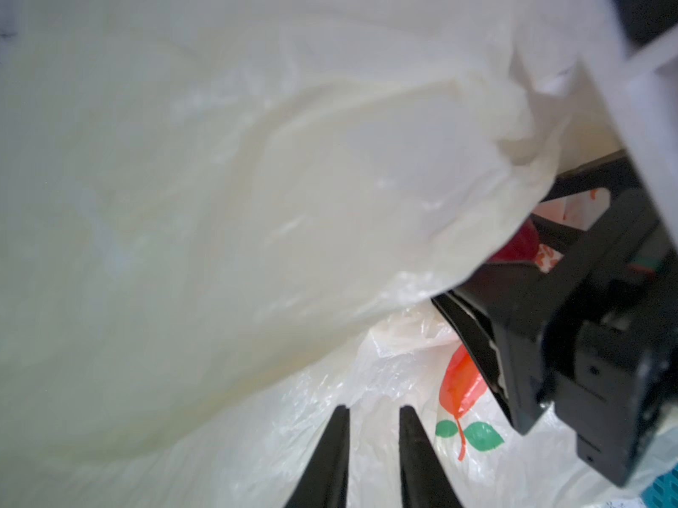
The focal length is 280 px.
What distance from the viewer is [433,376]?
18.7 centimetres

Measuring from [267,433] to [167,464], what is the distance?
5.5 cm

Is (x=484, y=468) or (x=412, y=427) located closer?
(x=412, y=427)

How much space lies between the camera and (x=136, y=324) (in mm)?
167

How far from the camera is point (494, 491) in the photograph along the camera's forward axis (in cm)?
19.7

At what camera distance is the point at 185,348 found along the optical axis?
0.170 metres

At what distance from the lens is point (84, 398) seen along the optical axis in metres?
0.165

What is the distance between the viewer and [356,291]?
179 mm

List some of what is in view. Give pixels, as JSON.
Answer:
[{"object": "round red apple", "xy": [519, 244]}]

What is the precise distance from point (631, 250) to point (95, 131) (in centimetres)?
22.8

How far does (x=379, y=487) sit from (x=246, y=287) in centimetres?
15.0

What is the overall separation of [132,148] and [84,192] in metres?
0.031

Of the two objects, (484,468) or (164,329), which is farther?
(484,468)

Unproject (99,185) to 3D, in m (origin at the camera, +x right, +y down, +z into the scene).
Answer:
(-0.123, -0.033, 0.163)

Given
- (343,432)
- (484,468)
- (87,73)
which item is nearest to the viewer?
(343,432)

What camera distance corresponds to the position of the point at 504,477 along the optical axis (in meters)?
0.198

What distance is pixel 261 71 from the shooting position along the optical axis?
0.562ft

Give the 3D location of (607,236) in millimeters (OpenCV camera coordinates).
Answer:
(73, -5, 69)
